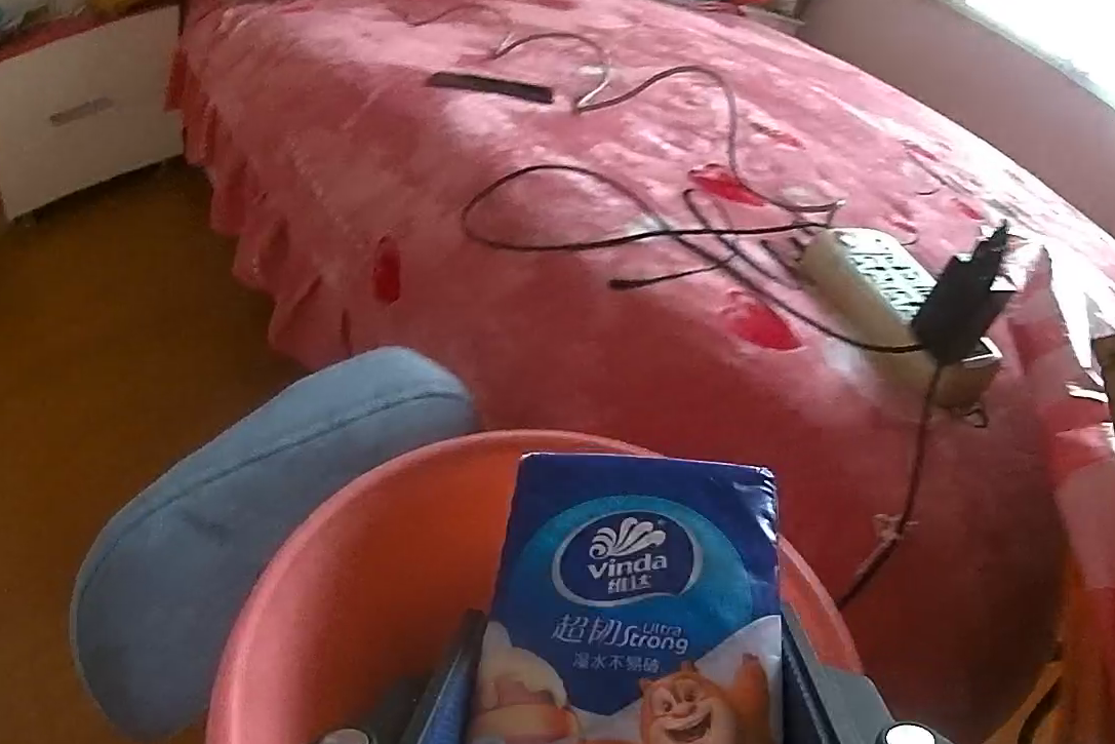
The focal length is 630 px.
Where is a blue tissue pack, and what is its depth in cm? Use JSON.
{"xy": [623, 715], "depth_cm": 9.3}
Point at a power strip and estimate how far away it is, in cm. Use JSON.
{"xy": [862, 271], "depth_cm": 43.2}
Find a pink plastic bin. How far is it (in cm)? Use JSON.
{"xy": [360, 604], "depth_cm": 20.6}
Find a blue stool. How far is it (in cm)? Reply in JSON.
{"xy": [166, 577], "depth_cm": 20.0}
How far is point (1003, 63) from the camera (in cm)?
191.2
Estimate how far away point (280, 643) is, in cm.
16.5
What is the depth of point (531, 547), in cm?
11.3
